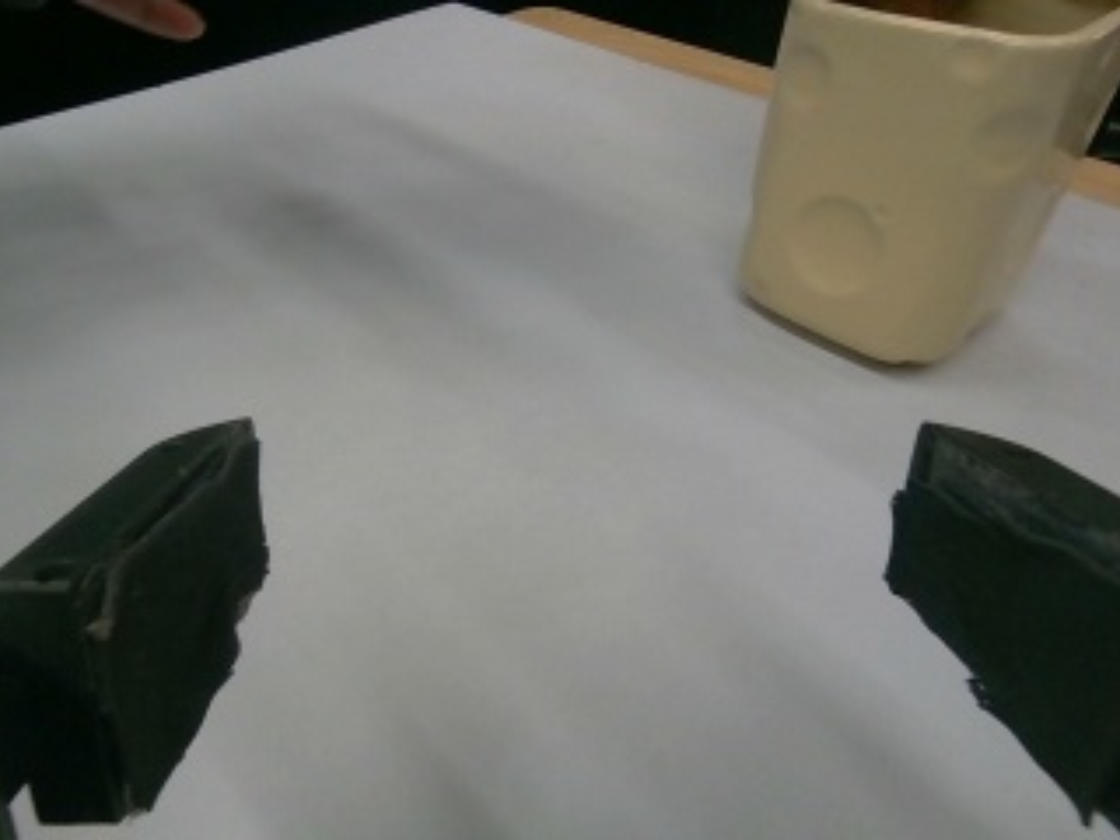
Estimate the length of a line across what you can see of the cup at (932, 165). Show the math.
True size ≈ 9.5 cm
Opposite edges: (765, 132), (1064, 191)
Size in pixels = √((1064 − 765)² + (191 − 132)²) = 305 px
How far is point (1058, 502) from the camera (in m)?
0.070
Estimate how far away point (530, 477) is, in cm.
23.5
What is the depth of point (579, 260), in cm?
32.4
